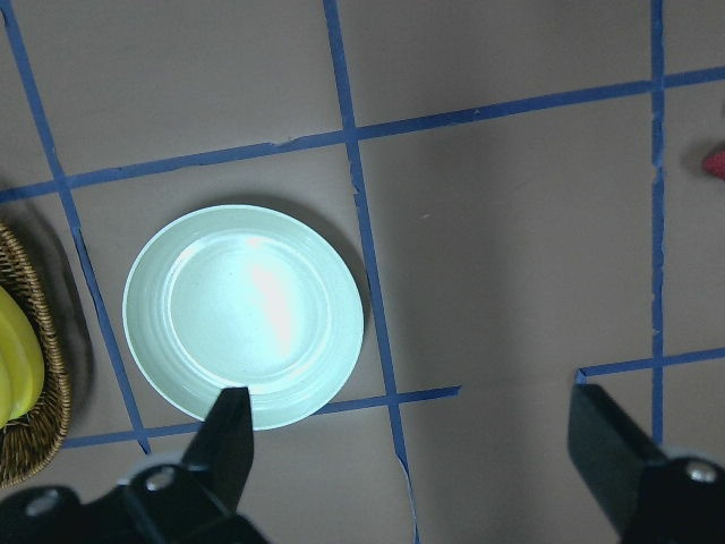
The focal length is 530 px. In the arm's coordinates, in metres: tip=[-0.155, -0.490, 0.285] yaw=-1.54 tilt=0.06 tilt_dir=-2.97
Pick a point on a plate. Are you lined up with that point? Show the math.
Plate: at (240, 297)
Where the gripper would land: (389, 226)
Gap right in the image ≈ -0.128 m
Gap up in the image ≈ -0.058 m
Image right, in the arm's axes = (cos(yaw), sin(yaw)) = (cos(-1.54), sin(-1.54)) = (0.031, -1.000)
Image up, in the arm's axes = (-sin(yaw), cos(yaw)) = (1.000, 0.031)
Move = gap right * image right + gap up * image up = -0.128 * (0.031, -1.000) + (-0.058) * (1.000, 0.031) = (-0.062, 0.126) m
New position = tip + move = (-0.155, -0.490) + (-0.062, 0.126) = (-0.217, -0.364) m
Length of the move = sqrt((-0.062)^2 + 0.126^2) = 0.140 m
Lined up (within 0.02 m)? 0.140 >= 0.02, so no
